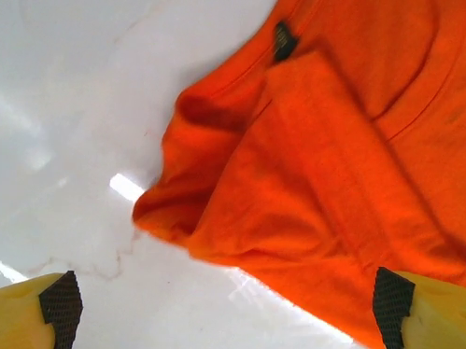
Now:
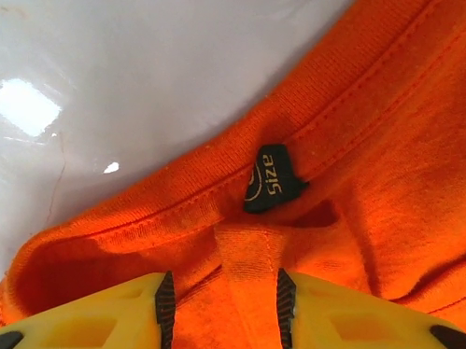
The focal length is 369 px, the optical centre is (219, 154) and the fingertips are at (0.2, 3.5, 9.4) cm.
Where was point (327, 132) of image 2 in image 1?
[302, 12]
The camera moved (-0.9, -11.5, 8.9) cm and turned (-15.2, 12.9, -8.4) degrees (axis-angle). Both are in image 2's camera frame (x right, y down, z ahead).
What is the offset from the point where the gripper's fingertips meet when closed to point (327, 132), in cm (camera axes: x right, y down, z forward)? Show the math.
Same point in image 1: (302, 12)
Lens distortion: small
Corrected for the turn = (302, 12) rotated by (15.2, -12.9, 8.4) degrees = (253, -99)
Parallax in y = -99 - 132 = -231 px
Pixels from centre = -99 - 154 = -253 px
Depth = (focal length * move down - pixels from centre * move ahead) / parallax = (369 * (-11.5) - (-253) * 8.9) / (-231) = (-4243.5 - (-2251.7)) / (-231) = -1991.8 / (-231) = 8.6 cm
Right of the camera = (x - centre x) * depth / focal length = (327 - 219) * 8.6 / 369 = 2.5 cm
Down from the camera = (y - centre y) * depth / focal length = (132 - 154) * 8.6 / 369 = -0.5 cm
From the fingertips = (right, down, depth) - fingertips = (2.5, -0.5, 8.6) - (0.2, 3.5, 9.4) = (2.3, -4.0, -0.8) cm
Between the fingers? no
